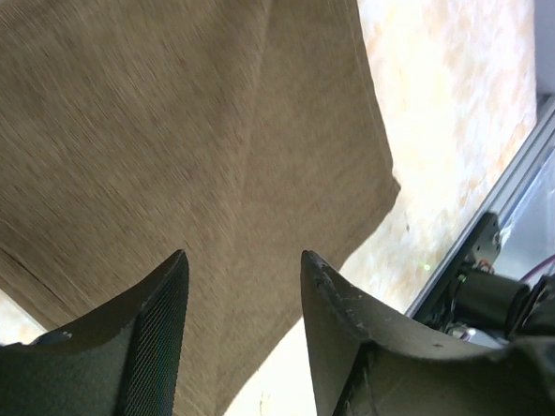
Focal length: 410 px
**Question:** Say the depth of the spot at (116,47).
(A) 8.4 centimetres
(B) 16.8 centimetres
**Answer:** B

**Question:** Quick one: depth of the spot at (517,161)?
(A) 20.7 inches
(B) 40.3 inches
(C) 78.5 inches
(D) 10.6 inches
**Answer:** A

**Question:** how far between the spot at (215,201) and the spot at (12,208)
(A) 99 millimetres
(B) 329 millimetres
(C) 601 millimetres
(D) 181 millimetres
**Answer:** A

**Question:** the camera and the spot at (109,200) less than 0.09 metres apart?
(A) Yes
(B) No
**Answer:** B

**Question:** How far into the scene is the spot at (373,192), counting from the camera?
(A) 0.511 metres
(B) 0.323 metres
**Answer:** B

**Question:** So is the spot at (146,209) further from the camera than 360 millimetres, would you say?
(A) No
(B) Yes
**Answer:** A

